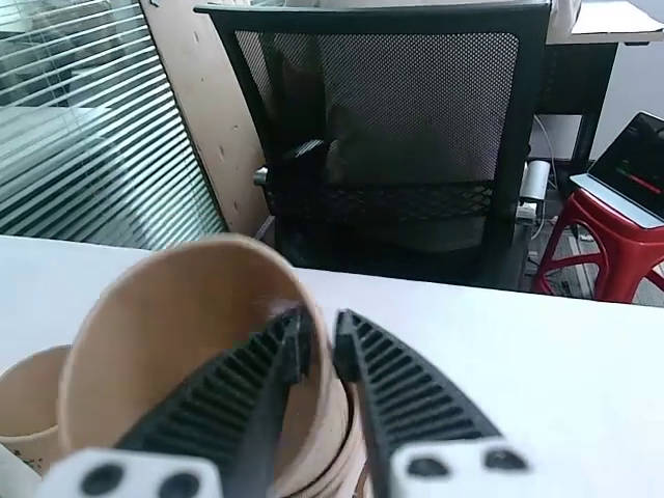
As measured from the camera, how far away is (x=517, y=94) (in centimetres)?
58.3

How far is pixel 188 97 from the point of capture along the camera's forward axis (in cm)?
102.2

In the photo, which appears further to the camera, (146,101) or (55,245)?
(146,101)

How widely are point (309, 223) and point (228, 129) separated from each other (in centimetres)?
44.0

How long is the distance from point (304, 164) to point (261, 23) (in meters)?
0.247

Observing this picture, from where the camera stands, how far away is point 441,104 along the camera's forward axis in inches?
24.18

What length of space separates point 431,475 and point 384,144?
2.120 ft

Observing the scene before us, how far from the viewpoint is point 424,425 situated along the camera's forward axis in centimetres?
8.9

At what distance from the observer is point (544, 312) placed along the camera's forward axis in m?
0.425

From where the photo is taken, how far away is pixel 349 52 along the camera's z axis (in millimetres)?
591

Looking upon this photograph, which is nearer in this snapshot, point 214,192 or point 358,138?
point 358,138

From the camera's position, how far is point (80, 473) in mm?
71

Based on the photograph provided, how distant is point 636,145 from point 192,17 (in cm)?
104.1

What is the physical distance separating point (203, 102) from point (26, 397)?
87.9 centimetres

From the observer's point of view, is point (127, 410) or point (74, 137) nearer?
point (127, 410)

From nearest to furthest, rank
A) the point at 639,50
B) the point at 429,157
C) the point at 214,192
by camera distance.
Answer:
1. the point at 429,157
2. the point at 214,192
3. the point at 639,50

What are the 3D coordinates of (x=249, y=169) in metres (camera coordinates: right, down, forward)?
(-0.244, -0.212, 1.241)

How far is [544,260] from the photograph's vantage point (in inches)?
51.45

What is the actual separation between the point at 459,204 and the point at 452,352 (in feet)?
1.271

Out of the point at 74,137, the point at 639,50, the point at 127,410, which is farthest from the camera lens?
the point at 639,50

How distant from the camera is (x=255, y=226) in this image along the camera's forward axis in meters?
1.291

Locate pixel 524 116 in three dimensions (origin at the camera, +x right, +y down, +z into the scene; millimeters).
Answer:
(236, -171, 606)

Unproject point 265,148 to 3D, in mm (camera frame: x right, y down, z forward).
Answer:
(-131, -172, 800)
